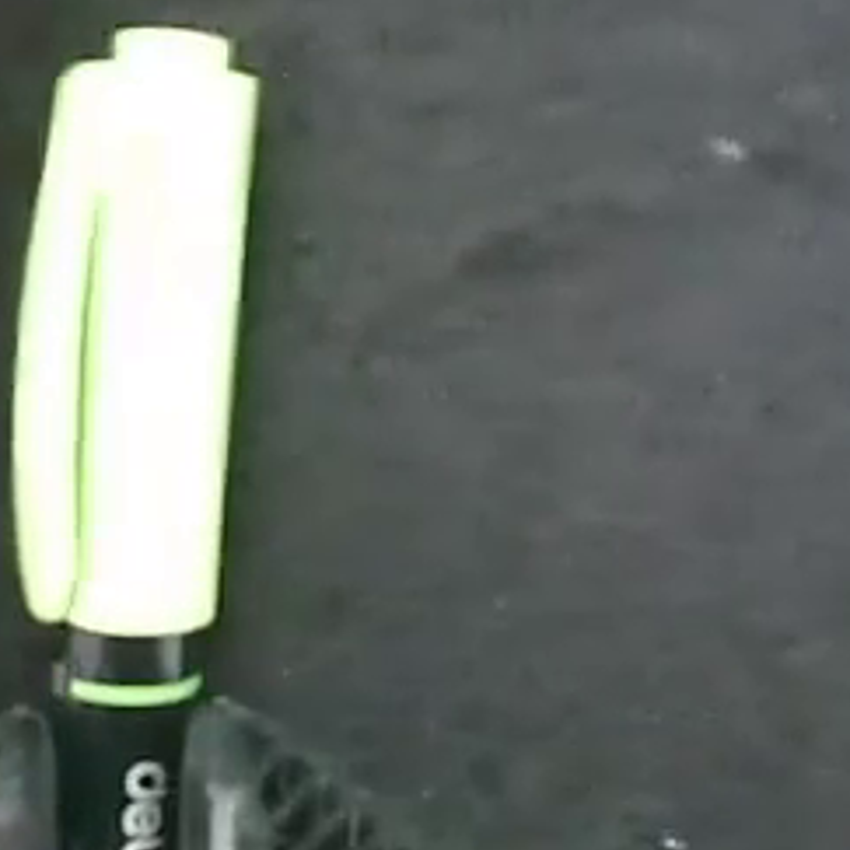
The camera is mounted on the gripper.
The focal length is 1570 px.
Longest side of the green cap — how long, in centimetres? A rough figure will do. 4 centimetres
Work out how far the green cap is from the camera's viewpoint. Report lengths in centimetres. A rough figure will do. 11 centimetres
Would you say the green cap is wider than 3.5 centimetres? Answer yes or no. no
